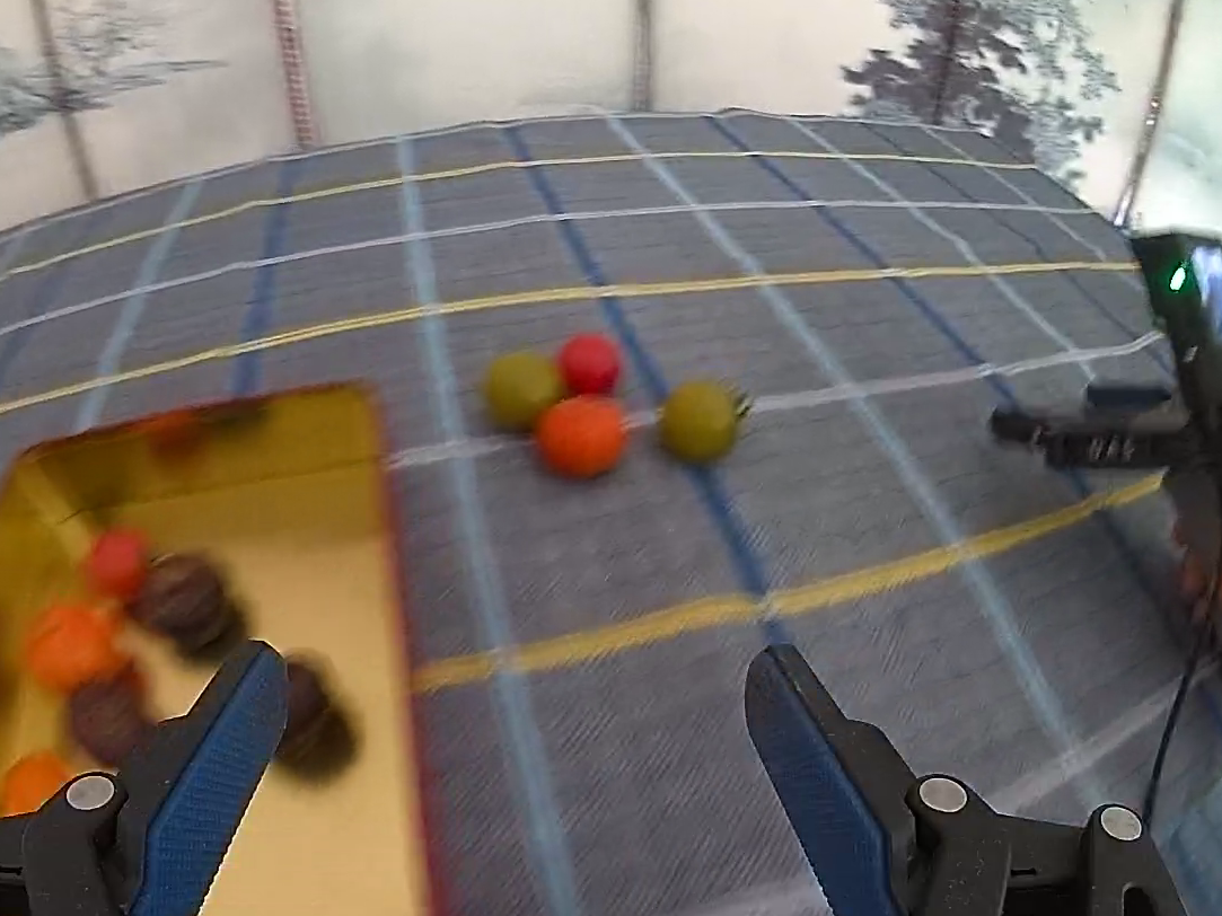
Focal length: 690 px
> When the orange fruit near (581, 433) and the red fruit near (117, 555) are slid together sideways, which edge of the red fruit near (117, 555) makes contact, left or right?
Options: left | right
right
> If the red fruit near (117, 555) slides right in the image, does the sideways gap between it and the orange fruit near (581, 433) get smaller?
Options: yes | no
yes
